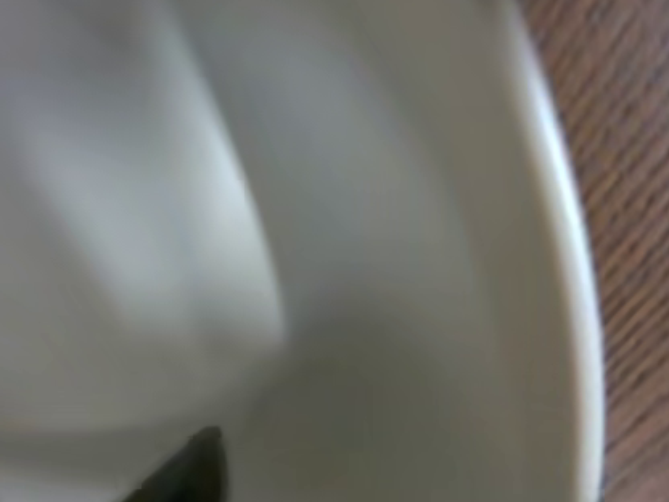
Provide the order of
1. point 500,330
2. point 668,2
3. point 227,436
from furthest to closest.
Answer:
point 227,436 → point 500,330 → point 668,2

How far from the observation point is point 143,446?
4.81 inches

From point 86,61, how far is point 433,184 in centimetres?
6.0

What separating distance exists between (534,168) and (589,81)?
14 millimetres

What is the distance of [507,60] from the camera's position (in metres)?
0.076

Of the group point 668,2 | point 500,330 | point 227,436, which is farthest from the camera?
point 227,436

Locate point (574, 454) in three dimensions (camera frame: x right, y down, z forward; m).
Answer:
(0.047, 0.040, 0.100)

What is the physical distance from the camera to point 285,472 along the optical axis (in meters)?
0.117

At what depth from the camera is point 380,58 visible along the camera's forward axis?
0.079m

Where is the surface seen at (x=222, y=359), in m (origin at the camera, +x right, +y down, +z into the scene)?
(-0.023, 0.022, 0.108)

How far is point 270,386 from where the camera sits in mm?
109

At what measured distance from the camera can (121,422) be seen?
0.393ft

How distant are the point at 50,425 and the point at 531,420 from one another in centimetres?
10.9

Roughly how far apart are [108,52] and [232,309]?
5.0 cm

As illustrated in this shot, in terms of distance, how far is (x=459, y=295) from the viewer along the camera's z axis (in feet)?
0.298

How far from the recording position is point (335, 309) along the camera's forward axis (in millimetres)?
98

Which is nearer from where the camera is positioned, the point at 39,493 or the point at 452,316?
the point at 452,316

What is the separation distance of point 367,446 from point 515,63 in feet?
0.256

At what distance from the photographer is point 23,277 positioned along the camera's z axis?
0.350ft

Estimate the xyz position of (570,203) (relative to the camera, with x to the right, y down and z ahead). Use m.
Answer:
(0.037, -0.008, 0.082)

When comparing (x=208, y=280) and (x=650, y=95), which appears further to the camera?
(x=208, y=280)

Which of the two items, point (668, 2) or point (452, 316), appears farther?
point (452, 316)

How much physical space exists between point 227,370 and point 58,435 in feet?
0.166
